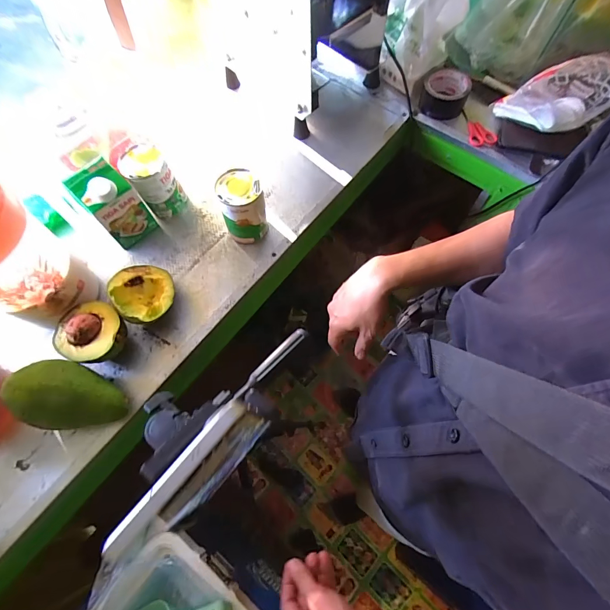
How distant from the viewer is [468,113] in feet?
2.43

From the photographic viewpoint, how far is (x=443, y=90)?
73.6 cm

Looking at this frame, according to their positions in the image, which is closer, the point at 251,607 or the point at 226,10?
the point at 251,607

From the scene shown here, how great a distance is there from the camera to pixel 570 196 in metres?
0.25

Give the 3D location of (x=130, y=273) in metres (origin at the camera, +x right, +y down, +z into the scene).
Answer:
(-0.274, -0.048, 0.543)

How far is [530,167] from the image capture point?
0.64m

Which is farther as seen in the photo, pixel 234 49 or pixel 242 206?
pixel 234 49

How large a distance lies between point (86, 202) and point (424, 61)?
2.278ft

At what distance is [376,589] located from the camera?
1.08 metres

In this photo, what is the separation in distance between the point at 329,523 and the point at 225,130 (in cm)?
129.1

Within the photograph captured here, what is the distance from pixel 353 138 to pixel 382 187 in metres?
0.47

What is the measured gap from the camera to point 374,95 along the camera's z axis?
74.8cm

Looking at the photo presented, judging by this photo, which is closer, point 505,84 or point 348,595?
point 505,84

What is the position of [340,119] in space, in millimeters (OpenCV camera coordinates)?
(78, -391, 717)

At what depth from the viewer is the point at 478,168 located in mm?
713

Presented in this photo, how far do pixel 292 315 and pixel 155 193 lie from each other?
84.5 centimetres

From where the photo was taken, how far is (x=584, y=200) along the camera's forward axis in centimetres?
22.8

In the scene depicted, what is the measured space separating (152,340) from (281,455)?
0.89 metres

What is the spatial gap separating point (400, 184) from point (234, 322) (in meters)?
0.85

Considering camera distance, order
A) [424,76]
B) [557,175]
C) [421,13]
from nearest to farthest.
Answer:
[557,175], [421,13], [424,76]

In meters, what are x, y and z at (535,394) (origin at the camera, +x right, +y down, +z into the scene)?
(0.138, 0.054, 0.196)

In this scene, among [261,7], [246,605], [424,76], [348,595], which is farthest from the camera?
[348,595]

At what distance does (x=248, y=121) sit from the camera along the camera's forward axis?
2.938 feet
